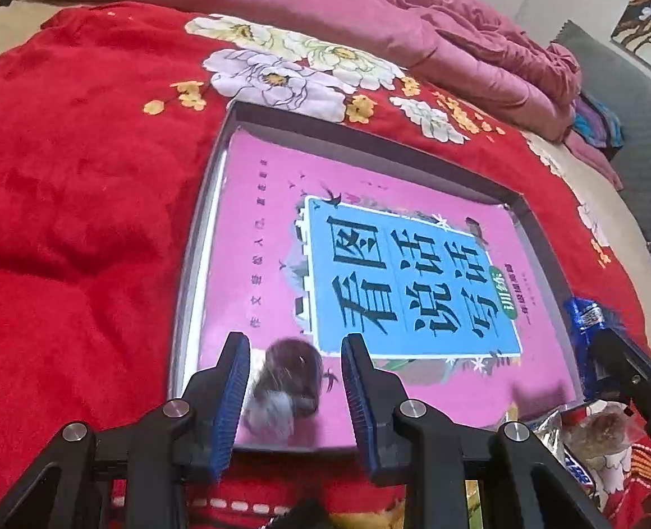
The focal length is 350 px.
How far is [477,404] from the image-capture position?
0.611 feet

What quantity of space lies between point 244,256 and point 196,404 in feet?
0.378

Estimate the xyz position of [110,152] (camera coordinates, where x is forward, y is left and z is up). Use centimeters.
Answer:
(18.7, 14.0, 7.3)

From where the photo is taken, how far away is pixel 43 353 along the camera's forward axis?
0.362 feet

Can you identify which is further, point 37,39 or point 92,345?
point 37,39

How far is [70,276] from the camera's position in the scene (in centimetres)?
14.3

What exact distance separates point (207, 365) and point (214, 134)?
0.174 meters

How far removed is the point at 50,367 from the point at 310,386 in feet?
0.392

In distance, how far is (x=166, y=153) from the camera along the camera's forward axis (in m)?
0.207

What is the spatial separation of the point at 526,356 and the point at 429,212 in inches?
5.60

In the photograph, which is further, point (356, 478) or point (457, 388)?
point (457, 388)

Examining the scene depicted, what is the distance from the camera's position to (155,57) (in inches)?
10.70

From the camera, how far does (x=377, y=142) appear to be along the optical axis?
0.897 feet

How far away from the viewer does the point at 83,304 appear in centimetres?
13.9

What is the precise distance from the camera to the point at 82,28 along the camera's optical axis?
252 mm

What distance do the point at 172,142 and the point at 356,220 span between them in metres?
0.142

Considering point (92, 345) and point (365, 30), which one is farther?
point (365, 30)

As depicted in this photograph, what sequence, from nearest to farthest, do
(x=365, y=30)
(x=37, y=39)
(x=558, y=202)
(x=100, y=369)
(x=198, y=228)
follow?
(x=100, y=369), (x=198, y=228), (x=37, y=39), (x=558, y=202), (x=365, y=30)

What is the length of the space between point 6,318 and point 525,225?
0.418 meters

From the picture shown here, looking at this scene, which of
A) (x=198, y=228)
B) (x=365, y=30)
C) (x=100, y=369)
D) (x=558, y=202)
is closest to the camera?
(x=100, y=369)

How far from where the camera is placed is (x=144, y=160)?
0.195 m

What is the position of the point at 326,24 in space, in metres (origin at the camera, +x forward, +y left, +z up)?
(0.453, -0.009, 0.378)

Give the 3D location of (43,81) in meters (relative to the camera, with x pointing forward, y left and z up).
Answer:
(0.194, 0.243, 0.159)
